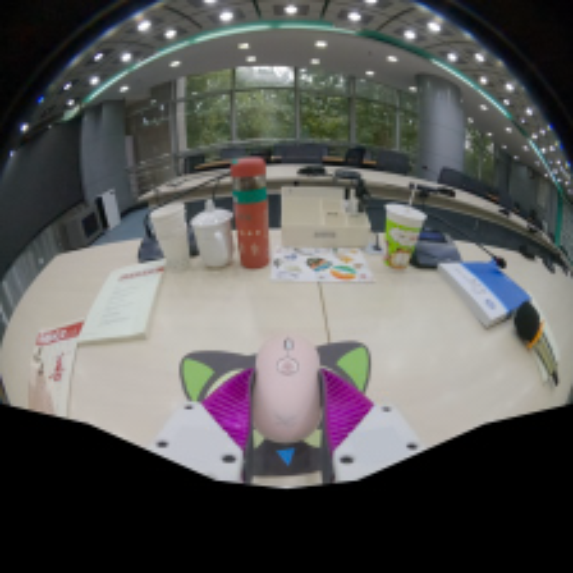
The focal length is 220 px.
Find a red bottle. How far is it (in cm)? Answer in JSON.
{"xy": [249, 175], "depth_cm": 35.7}
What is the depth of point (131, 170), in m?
3.642
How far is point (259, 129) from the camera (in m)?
3.871
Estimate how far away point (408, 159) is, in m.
2.363
